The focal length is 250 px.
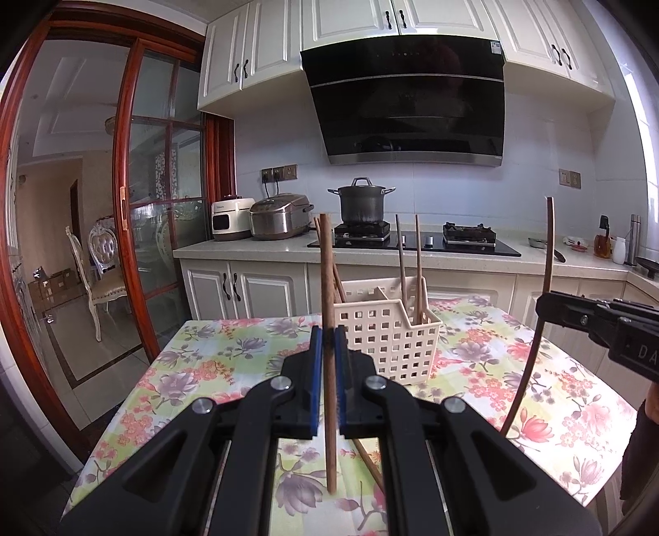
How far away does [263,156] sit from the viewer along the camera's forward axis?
1.490 metres

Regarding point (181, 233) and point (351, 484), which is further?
point (181, 233)

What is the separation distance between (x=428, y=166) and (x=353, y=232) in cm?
58.1

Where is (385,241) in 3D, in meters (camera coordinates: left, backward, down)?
(-0.229, -0.997, -0.120)

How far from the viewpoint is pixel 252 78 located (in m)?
0.992

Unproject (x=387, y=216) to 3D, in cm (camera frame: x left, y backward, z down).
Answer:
(-32.1, -133.2, -29.8)

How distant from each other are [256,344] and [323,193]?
1.116 meters

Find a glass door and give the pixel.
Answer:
[156,215]

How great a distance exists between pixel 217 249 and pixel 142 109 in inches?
39.08

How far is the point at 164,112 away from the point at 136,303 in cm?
112.7

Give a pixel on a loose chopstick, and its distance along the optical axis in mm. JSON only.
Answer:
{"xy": [364, 453], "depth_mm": 231}

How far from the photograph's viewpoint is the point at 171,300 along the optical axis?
1.354 m

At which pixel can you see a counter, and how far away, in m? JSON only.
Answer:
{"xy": [246, 247], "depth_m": 1.080}

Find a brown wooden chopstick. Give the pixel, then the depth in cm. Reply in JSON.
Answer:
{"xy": [328, 288], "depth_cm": 12.7}

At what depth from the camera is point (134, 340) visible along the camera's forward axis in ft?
5.779

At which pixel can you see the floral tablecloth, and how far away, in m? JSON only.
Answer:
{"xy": [214, 363], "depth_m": 0.410}

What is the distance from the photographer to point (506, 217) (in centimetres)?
109.2

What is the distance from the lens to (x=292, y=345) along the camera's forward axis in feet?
1.564

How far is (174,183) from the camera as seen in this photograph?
1280 mm

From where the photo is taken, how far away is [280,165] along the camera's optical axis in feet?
4.808

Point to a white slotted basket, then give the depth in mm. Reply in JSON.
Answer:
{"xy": [387, 334], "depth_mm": 308}

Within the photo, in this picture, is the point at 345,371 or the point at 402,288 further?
the point at 402,288
